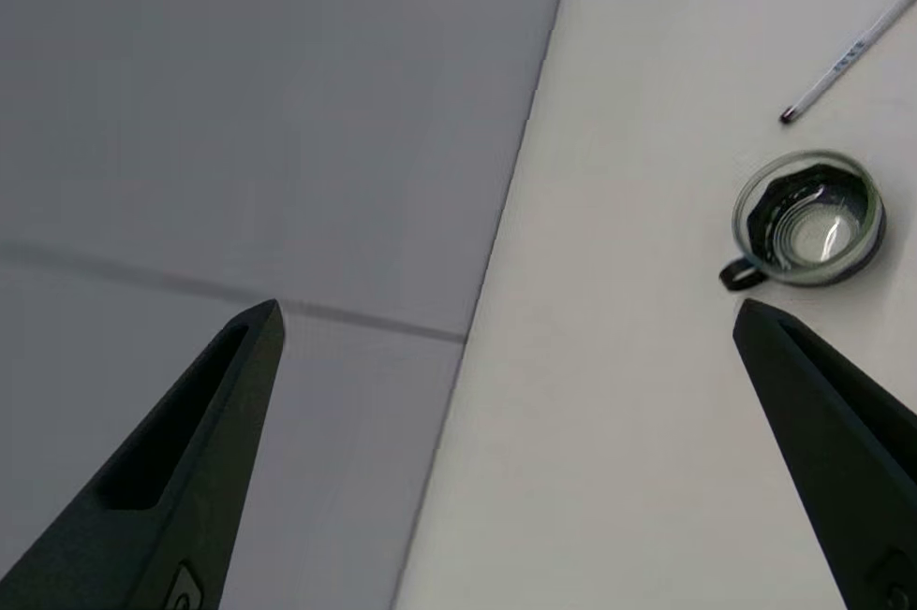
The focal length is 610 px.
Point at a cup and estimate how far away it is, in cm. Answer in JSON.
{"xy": [810, 216], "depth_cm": 38.0}
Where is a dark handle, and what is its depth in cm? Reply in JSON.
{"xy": [744, 277], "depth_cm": 39.3}
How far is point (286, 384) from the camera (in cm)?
46.9
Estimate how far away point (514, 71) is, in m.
0.550
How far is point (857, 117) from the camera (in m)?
0.379
